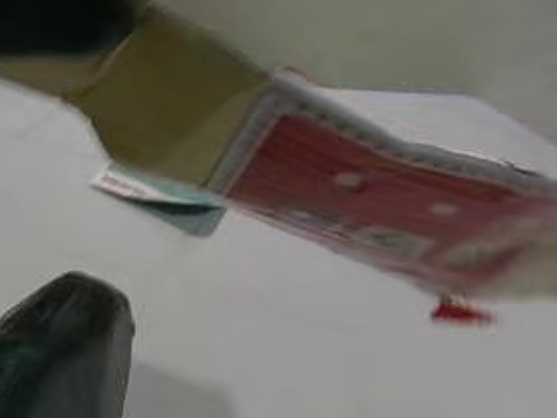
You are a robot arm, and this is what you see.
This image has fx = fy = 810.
**Question:** Depth of the carton @ column 444, row 219 from the viewer?
**Answer:** 192 mm

**Question:** Depth of the spot at pixel column 418, row 415 from the viewer?
**Answer:** 358 mm

**Question:** Depth of the spot at pixel column 98, row 353 from the viewer?
**Answer:** 88 mm

**Question:** Depth of the spot at pixel column 269, row 283 from the viewer?
**Answer:** 414 mm

